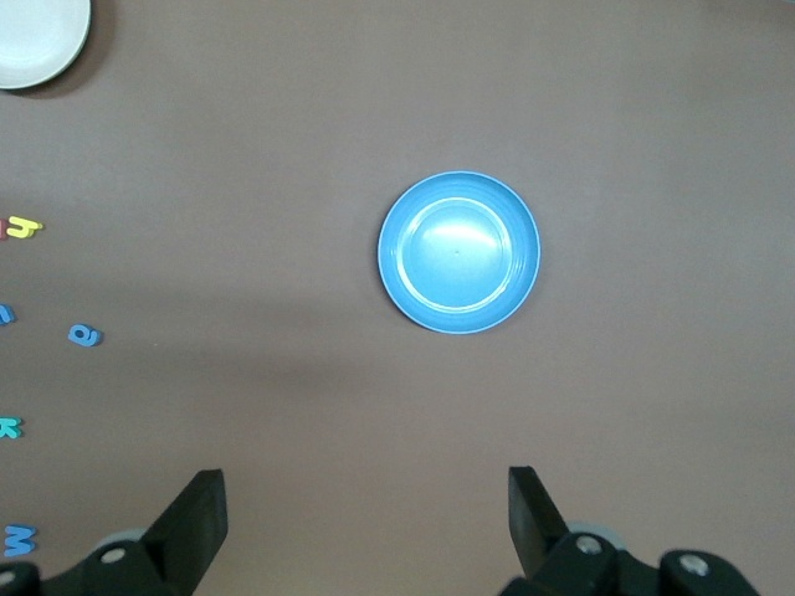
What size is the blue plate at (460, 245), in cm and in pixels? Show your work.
Real size ~ 19.6 cm
Opposite edges: (458, 171), (458, 333)
Size in the image = 333 - 171 = 162 px
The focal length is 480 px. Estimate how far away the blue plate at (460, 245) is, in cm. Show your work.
Distance from the camera = focal length * real size / size in the image = 480 * 19.6 / 162 = 58.1 cm
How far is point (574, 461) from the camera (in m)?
0.640
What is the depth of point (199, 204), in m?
0.587
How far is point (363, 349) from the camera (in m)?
0.614
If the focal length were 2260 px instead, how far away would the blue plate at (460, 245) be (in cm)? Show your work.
Distance from the camera = focal length * real size / size in the image = 2260 * 19.6 / 162 = 273.4 cm
